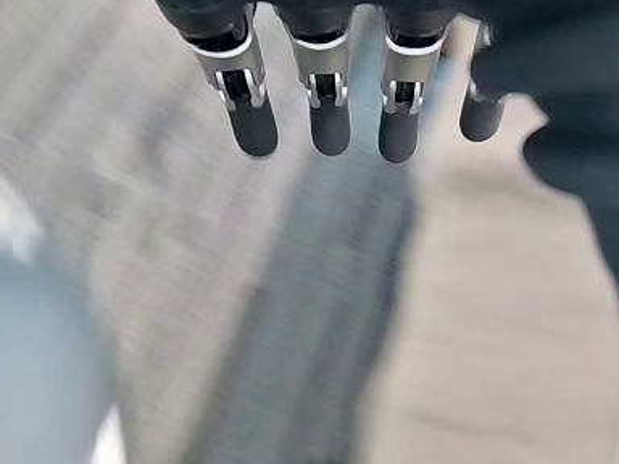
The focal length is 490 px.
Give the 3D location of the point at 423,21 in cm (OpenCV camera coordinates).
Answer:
(3.0, -5.5, 12.3)

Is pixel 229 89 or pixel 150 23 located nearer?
pixel 229 89

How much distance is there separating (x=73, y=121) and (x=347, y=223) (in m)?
0.39

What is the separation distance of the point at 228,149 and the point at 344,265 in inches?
9.27

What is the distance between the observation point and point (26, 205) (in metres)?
0.56

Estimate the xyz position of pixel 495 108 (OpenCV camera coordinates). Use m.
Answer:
(0.065, -0.043, 0.163)

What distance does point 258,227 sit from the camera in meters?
0.67

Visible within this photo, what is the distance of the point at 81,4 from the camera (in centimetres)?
62.0

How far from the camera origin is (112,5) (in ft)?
2.09

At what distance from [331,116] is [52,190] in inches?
19.41

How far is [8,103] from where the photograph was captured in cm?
56.7

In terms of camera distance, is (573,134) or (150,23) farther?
(150,23)

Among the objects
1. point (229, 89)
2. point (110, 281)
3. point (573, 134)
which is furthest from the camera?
point (110, 281)

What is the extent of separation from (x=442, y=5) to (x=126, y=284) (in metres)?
0.58

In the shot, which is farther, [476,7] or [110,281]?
[110,281]

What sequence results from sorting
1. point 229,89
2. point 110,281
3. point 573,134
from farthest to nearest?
point 110,281 > point 229,89 > point 573,134

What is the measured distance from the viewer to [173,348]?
590 mm

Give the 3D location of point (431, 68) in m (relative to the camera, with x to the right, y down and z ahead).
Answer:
(0.038, -0.051, 0.148)

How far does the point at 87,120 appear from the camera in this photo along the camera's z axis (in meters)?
0.60

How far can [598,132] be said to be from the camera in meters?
0.06

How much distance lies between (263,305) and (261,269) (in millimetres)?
47

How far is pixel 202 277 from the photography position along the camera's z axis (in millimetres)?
626

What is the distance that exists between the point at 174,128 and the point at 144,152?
53mm
